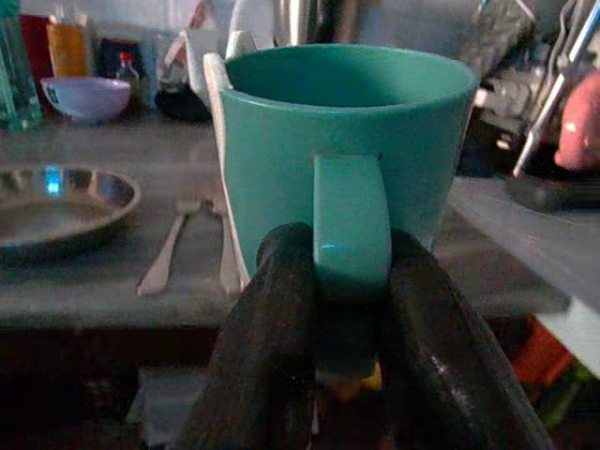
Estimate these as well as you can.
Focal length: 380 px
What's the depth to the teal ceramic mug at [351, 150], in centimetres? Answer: Roughly 8.4 cm.
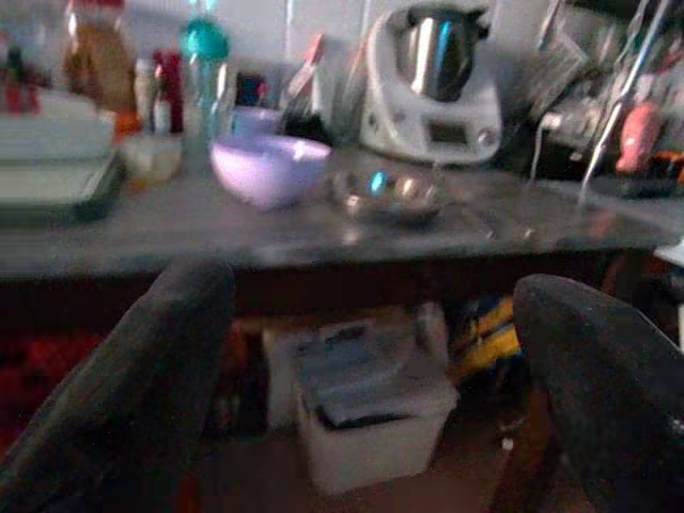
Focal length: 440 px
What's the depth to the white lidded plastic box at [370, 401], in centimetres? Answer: Roughly 90.9 cm.
